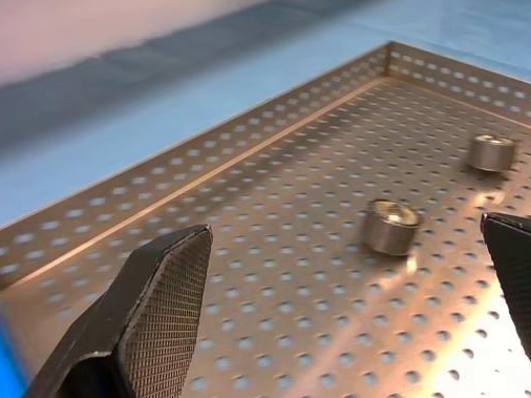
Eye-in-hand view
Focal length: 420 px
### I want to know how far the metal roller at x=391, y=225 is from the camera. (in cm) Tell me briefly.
It's about 25.7 centimetres away.

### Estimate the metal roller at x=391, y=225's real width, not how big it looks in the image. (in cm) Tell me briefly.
Somewhere near 3.2 centimetres.

